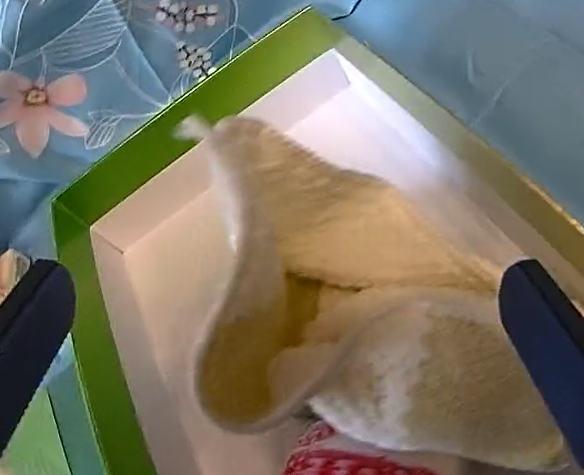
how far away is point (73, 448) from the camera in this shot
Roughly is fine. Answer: ~291 mm.
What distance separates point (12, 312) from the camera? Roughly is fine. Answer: ~88 mm.
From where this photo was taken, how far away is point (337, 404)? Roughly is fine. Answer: ~172 mm.
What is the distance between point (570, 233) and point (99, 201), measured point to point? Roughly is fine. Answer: ~262 mm.
